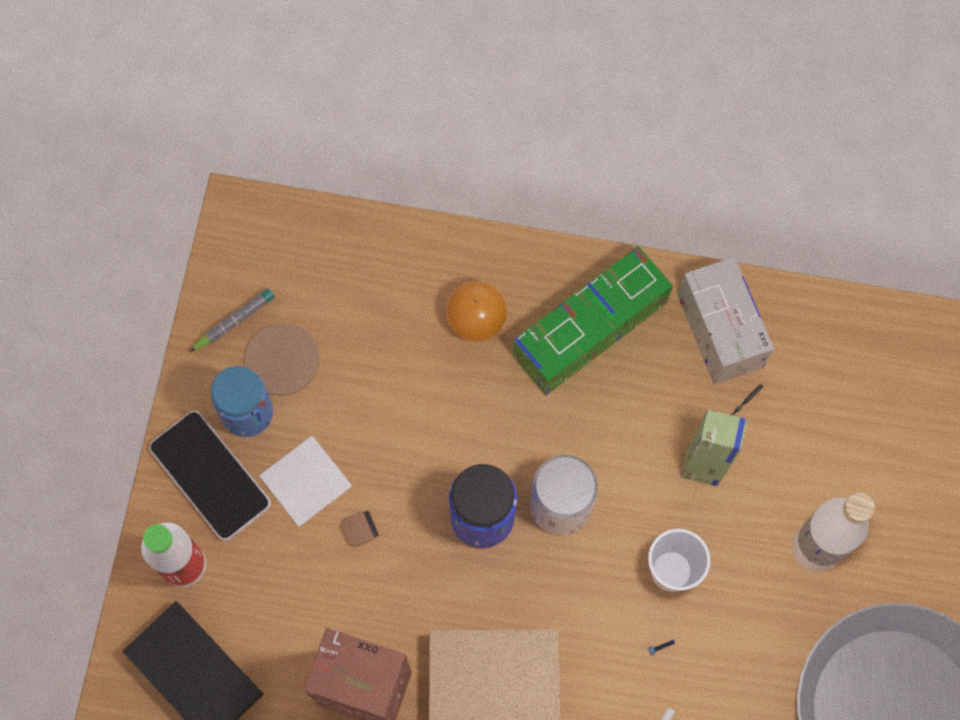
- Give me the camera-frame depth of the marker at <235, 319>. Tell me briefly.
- 2.04 m or so.
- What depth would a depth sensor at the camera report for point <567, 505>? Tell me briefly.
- Around 1.87 m.
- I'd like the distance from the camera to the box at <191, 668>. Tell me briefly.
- It's 1.90 m away.
